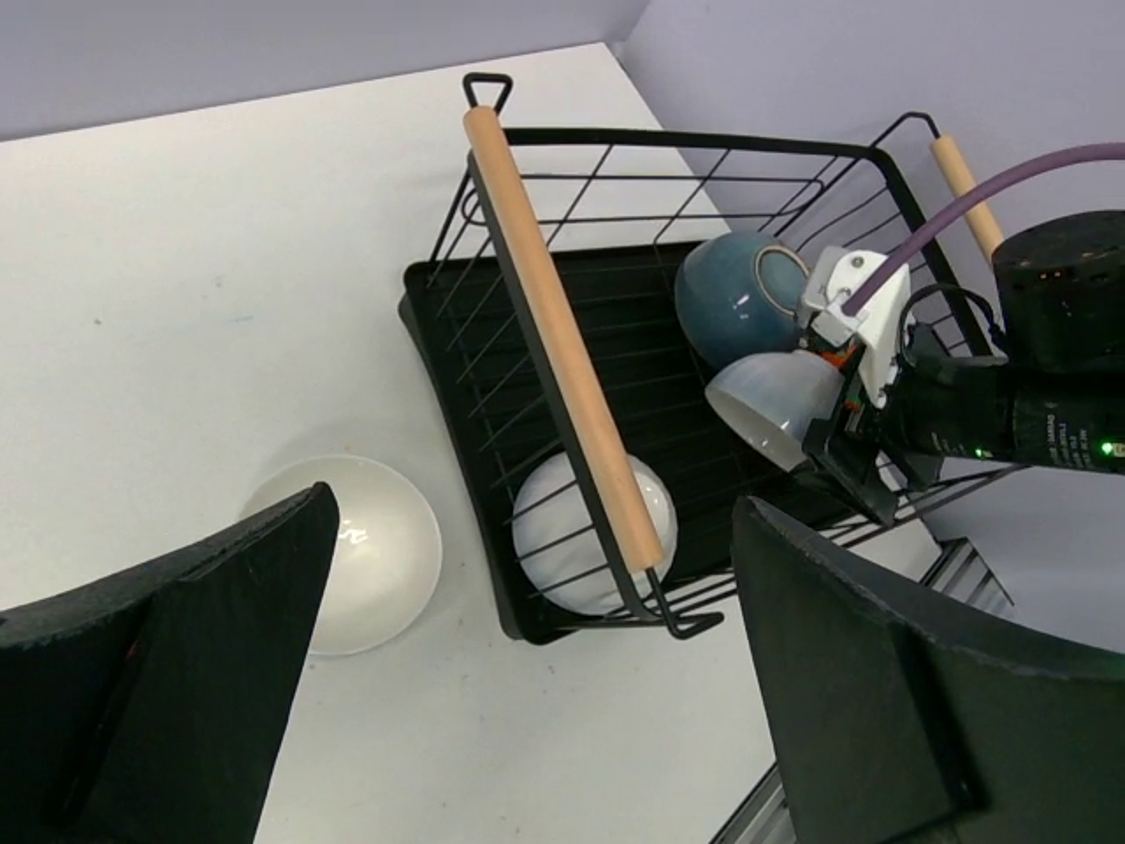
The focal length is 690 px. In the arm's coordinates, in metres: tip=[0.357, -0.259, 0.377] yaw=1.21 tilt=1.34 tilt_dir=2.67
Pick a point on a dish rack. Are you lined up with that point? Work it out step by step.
Dish rack: pixel (537, 312)
Where the gripper would land if lowered vertically: (330, 647)
Gap right in the image ≈ 0.055 m
Gap up in the image ≈ 0.147 m
Image right, in the arm's axes = (cos(yaw), sin(yaw)) = (cos(1.21), sin(1.21)) = (0.353, 0.936)
Image up, in the arm's axes = (-sin(yaw), cos(yaw)) = (-0.936, 0.353)
Move = gap right × image right + gap up × image up = 0.055 × (0.353, 0.936) + 0.147 × (-0.936, 0.353) = (-0.118, 0.103) m
Target = tip + move = (0.357, -0.259) + (-0.118, 0.103) = (0.239, -0.156) m
Length of the move = √((-0.118)² + 0.103²) = 0.157 m
Lined up (within 0.02 m)? 0.157 ≥ 0.02, so no
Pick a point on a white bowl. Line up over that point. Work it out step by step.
White bowl: pixel (389, 544)
Where the gripper would land if lowered vertically: (330, 647)
Gap right in the image ≈ 0.032 m
Gap up in the image ≈ 0.069 m
Image right, in the arm's axes = (cos(yaw), sin(yaw)) = (cos(1.21), sin(1.21)) = (0.353, 0.936)
Image up, in the arm's axes = (-sin(yaw), cos(yaw)) = (-0.936, 0.353)
Move = gap right × image right + gap up × image up = 0.032 × (0.353, 0.936) + 0.069 × (-0.936, 0.353) = (-0.053, 0.054) m
Target = tip + move = (0.357, -0.259) + (-0.053, 0.054) = (0.304, -0.205) m
Length of the move = √((-0.053)² + 0.054²) = 0.076 m
Lined up before the move (within 0.02 m)? 0.076 ≥ 0.02, so no
